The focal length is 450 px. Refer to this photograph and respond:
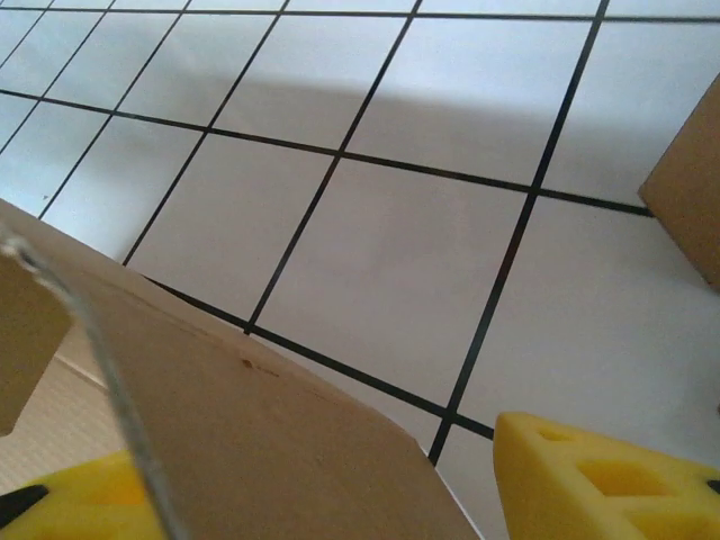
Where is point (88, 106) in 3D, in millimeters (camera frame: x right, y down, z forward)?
(-208, -129, 338)

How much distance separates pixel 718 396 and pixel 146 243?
27.0 cm

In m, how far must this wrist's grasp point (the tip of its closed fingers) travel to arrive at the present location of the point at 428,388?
0.082

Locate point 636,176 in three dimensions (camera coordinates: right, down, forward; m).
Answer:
(0.111, -0.040, 0.177)

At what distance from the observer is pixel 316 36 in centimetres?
27.9

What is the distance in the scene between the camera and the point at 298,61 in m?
0.275

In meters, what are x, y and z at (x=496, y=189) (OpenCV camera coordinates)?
(0.060, -0.037, 0.195)

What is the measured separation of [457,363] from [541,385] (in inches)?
1.21

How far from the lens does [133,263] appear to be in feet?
0.825

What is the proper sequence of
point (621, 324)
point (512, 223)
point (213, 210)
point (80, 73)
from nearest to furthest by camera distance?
point (621, 324)
point (512, 223)
point (213, 210)
point (80, 73)

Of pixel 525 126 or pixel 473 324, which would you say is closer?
pixel 473 324

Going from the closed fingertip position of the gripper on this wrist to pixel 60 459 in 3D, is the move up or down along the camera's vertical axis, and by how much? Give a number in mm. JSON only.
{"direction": "down", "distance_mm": 56}

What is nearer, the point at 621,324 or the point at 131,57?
the point at 621,324

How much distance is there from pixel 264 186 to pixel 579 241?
0.518 ft

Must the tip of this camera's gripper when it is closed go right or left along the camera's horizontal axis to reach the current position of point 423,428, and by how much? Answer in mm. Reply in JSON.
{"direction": "right", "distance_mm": 22}

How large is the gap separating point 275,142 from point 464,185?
0.375 feet

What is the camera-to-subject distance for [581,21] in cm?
21.5

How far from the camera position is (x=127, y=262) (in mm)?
253

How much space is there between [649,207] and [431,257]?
0.282ft

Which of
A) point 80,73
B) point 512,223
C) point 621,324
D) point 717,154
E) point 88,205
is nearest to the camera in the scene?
point 717,154

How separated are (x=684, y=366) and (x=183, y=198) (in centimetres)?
25.1

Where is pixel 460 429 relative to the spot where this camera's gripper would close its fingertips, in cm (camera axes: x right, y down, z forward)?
(3.5, 2.2, 6.8)

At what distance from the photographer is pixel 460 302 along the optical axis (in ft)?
0.592

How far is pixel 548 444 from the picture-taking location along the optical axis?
74 mm

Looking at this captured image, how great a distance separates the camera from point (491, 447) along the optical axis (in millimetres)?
156

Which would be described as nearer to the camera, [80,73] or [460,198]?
[460,198]

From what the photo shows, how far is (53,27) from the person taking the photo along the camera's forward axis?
1.355 ft
